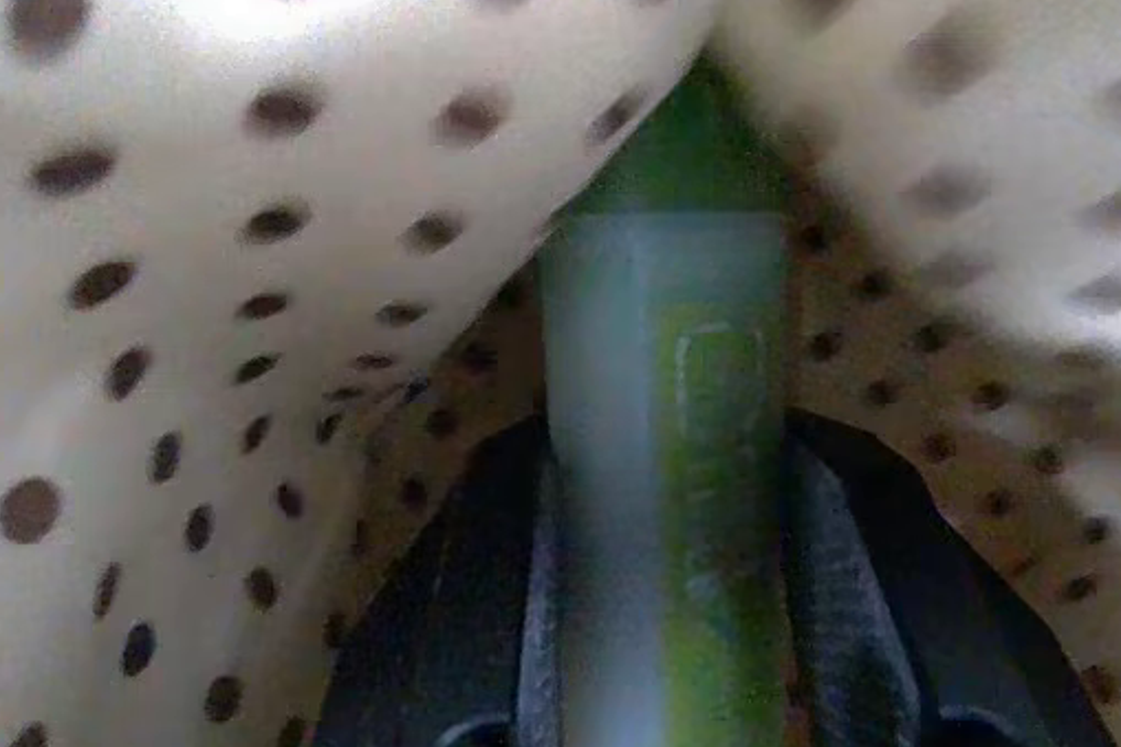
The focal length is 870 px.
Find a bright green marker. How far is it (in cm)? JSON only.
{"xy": [675, 283], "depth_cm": 7.7}
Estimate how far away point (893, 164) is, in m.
0.069
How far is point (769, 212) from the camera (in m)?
0.080
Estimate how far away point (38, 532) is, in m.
0.062
